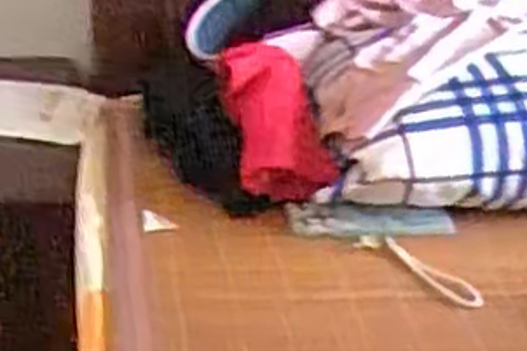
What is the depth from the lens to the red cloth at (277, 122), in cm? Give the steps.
Opposite edges: (244, 43), (296, 202)
Actual span parallel to the image plane ≈ 16.7 cm
Apparent span = √((296 - 244)² + (202 - 43)²) = 167 px
Focal length ≈ 1060 px
Distance from the camera = focal length × actual span / apparent span = 1060 × 16.7 / 167 = 106.0 cm
